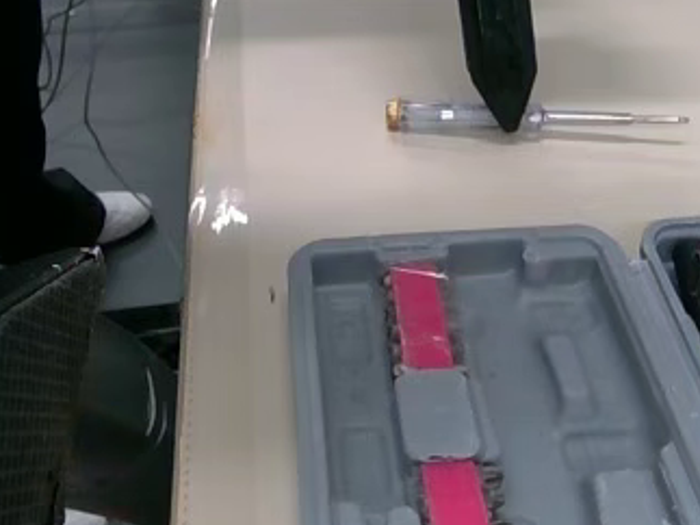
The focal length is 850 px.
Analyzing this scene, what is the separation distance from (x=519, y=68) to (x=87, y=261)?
28.0cm

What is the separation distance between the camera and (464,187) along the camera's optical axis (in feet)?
1.159

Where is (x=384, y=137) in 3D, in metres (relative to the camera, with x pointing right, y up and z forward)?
(0.015, 0.056, 0.376)

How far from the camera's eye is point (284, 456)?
270 millimetres

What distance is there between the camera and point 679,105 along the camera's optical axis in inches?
15.36

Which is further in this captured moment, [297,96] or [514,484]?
[297,96]

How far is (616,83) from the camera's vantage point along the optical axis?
0.401 meters

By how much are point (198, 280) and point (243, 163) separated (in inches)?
2.69

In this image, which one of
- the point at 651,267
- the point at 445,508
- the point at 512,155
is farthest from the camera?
the point at 512,155

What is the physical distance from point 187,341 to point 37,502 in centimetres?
22.1

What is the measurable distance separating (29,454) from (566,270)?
252 mm

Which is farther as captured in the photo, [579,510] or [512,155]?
[512,155]

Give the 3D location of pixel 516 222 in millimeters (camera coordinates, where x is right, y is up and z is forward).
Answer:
(66, 17, 340)

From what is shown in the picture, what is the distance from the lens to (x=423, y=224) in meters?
0.340

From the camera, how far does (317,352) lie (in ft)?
0.926

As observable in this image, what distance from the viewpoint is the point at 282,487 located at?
26.3 cm

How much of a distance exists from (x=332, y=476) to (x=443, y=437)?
0.034 m

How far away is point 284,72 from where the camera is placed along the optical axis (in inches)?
16.15

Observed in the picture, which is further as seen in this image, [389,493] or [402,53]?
[402,53]

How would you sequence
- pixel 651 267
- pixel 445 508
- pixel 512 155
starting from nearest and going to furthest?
1. pixel 445 508
2. pixel 651 267
3. pixel 512 155

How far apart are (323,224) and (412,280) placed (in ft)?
0.186

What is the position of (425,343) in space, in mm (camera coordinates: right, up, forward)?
(24, -25, 280)

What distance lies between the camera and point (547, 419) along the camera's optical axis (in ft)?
0.886
